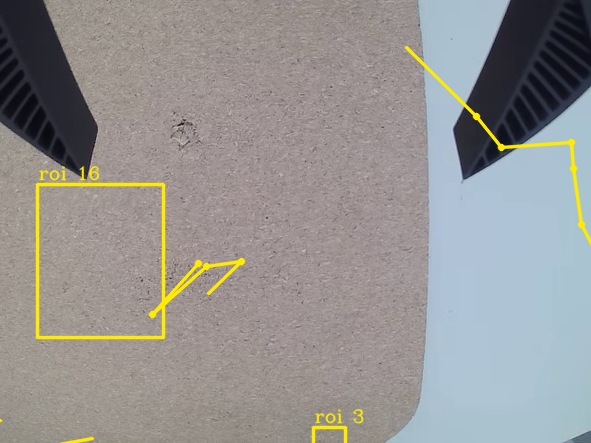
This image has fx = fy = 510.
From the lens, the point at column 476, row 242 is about 26 cm away.
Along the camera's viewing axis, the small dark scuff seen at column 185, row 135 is 24 cm out.
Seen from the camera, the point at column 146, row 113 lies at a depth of 24 cm.
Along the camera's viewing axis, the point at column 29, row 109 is 10 cm out.
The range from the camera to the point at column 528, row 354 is 27 cm.
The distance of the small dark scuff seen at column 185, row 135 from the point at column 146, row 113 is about 2 cm.
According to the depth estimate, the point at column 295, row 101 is 24 cm from the camera.
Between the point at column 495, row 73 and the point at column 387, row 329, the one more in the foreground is the point at column 495, row 73.
